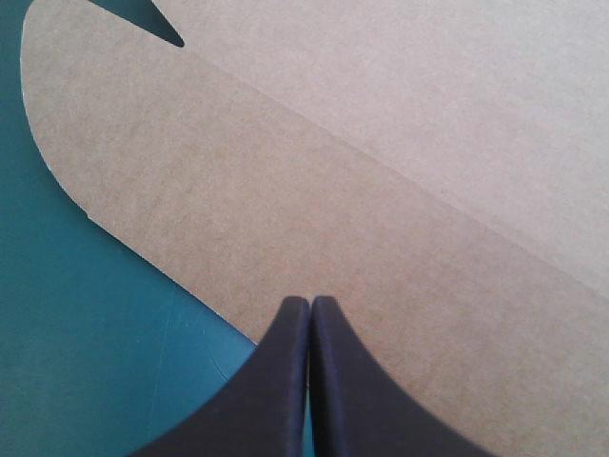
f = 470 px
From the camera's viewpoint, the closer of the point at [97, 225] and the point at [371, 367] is the point at [371, 367].
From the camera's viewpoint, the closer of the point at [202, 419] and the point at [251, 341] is the point at [202, 419].
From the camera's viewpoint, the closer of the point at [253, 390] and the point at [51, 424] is the point at [253, 390].
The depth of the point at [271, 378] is 8.1 centimetres.
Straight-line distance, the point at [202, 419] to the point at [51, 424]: 17.3 centimetres.
